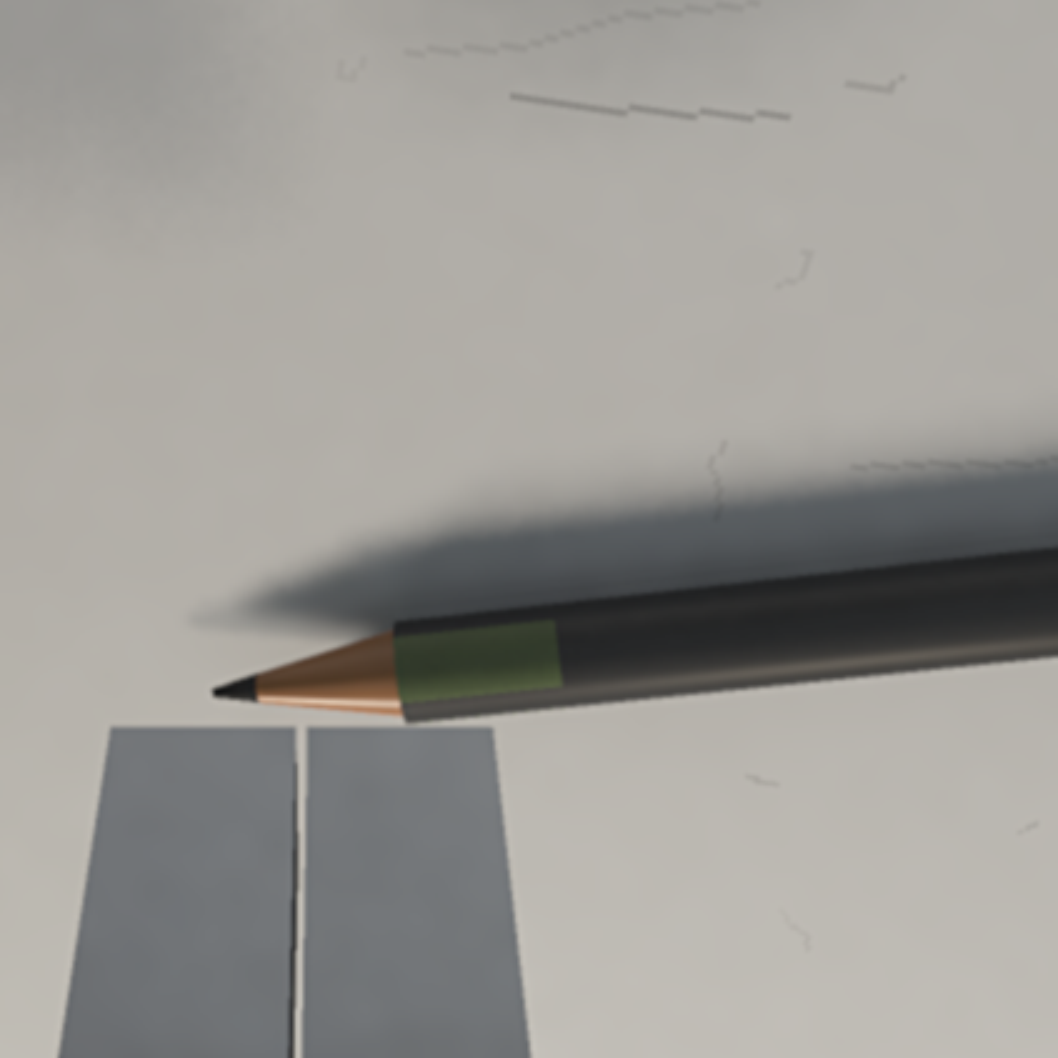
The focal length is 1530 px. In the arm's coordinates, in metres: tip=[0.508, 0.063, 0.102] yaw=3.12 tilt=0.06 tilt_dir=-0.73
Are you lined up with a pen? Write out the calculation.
Pen: at (771, 631)
Going straight down, the gripper lands at: (325, 497)
Error right in the picture ≈ 0.038 m
Error up in the picture ≈ -0.007 m
Picture right, in the arm's axes = (cos(yaw), sin(yaw)) = (cos(3.12), sin(3.12)) = (-1.000, 0.022)
Picture up, in the arm's axes = (-sin(yaw), cos(yaw)) = (-0.022, -1.000)
Move = error right × picture right + error up × picture up = 0.038 × (-1.000, 0.022) + (-0.007) × (-0.022, -1.000) = (-0.038, 0.008) m
Target = tip + move = (0.508, 0.063) + (-0.038, 0.008) = (0.470, 0.071) m
Length of the move = √((-0.038)² + 0.008²) = 0.039 m
Lined up (within 0.02 m)? 0.039 ≥ 0.02, so no
